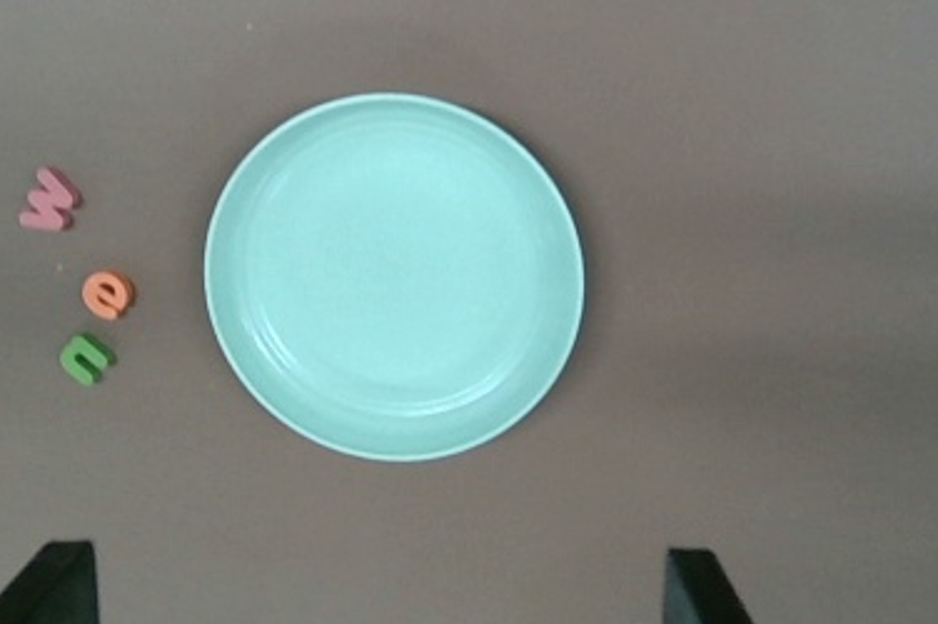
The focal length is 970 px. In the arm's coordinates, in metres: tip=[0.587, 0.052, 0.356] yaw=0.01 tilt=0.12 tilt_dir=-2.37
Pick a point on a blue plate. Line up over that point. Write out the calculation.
Blue plate: pixel (392, 270)
Going straight down, the gripper lands at: (485, 199)
Offset right in the image ≈ -0.050 m
Offset up in the image ≈ -0.040 m
Image right, in the arm's axes = (cos(yaw), sin(yaw)) = (cos(0.01), sin(0.01)) = (1.000, 0.010)
Image up, in the arm's axes = (-sin(yaw), cos(yaw)) = (-0.010, 1.000)
Move = offset right · image right + offset up · image up = -0.050 · (1.000, 0.010) + (-0.040) · (-0.010, 1.000) = (-0.050, -0.041) m
New position = tip + move = (0.587, 0.052) + (-0.050, -0.041) = (0.537, 0.011) m
Length of the move = √((-0.050)² + (-0.041)²) = 0.065 m
Lined up before moving (within 0.02 m)? 0.065 ≥ 0.02, so no
